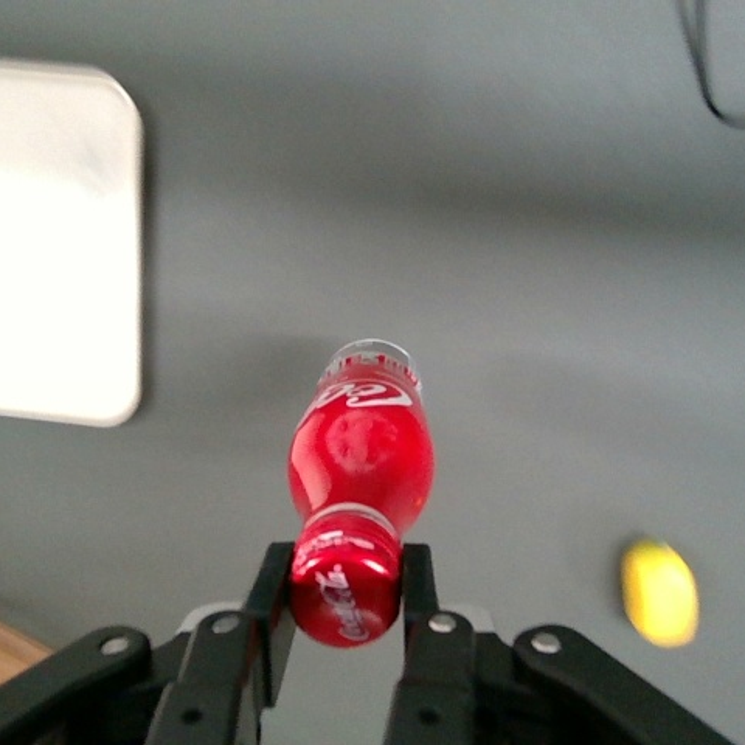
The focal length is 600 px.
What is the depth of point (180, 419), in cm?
49.6
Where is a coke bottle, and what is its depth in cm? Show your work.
Location: (362, 449)
Edges: (292, 493), (427, 493)
Size in pixels = 427 - 292 = 135 px
True size: about 4.2 cm
Distance = focal length * true size / size in pixels = 600 * 4.2 / 135 = 18.7 cm
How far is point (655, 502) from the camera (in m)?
0.492
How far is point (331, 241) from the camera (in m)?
0.457
